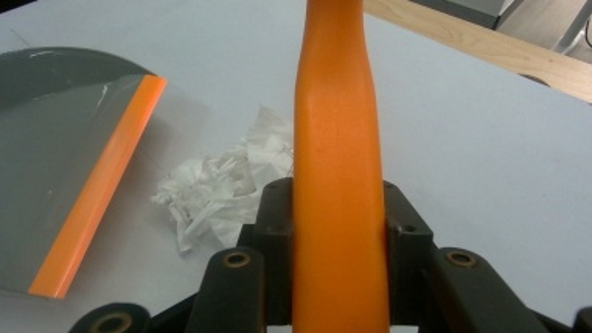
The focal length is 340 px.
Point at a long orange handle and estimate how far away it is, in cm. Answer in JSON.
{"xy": [341, 316], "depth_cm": 7.4}
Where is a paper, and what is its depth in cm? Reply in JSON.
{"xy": [210, 190], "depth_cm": 21.8}
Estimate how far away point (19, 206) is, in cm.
24.4
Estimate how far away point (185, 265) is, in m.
0.22
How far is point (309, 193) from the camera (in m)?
0.09
